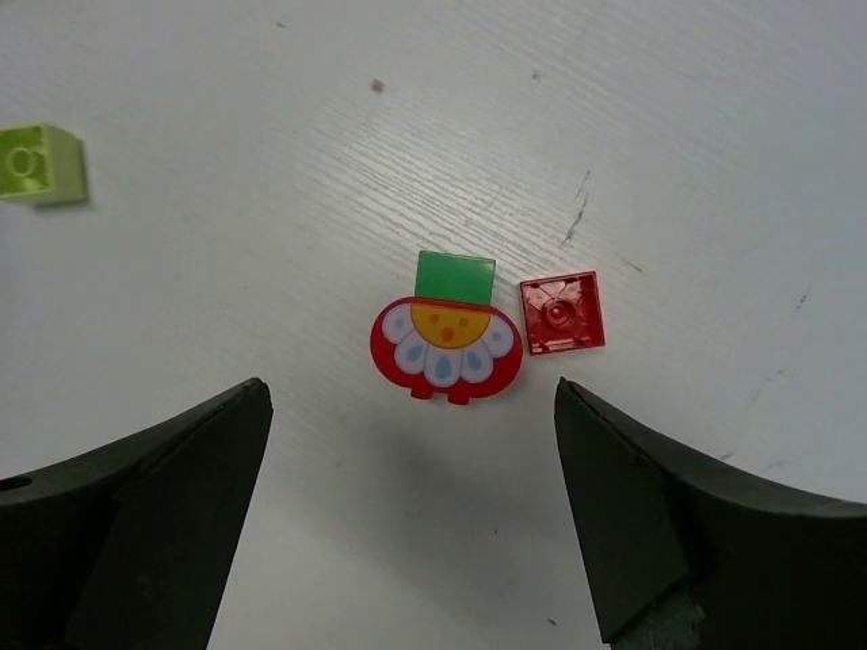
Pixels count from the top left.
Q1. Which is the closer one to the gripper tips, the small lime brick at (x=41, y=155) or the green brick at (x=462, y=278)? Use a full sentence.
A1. Of the small lime brick at (x=41, y=155) and the green brick at (x=462, y=278), the one the claw is nearest to is the green brick.

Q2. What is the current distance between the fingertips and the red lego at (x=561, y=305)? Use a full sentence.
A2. Right now, the red lego at (x=561, y=305) is 10.0 centimeters from the gripper tips.

